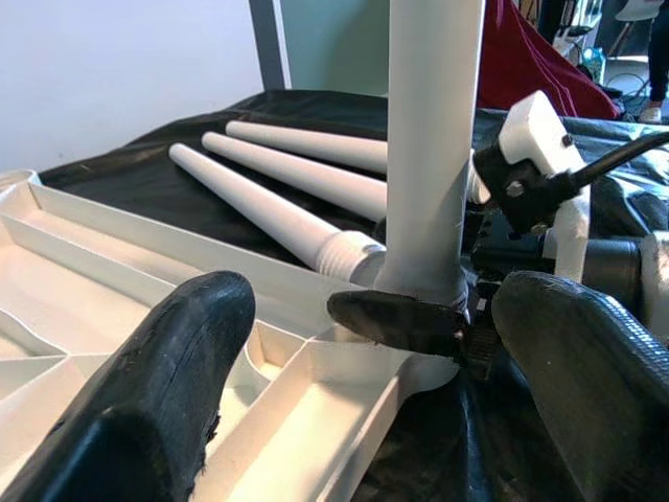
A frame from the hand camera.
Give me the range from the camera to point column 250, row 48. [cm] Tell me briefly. Looking through the camera, point column 250, row 48 is about 85.6 centimetres away.
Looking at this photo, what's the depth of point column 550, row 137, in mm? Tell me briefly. The distance from the camera to point column 550, row 137 is 177 millimetres.
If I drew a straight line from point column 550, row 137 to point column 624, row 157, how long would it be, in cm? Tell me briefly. Straight-line distance, point column 550, row 137 to point column 624, row 157: 2.8 centimetres.
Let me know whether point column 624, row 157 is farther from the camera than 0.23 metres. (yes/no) No.
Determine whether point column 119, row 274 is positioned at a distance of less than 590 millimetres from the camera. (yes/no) Yes.
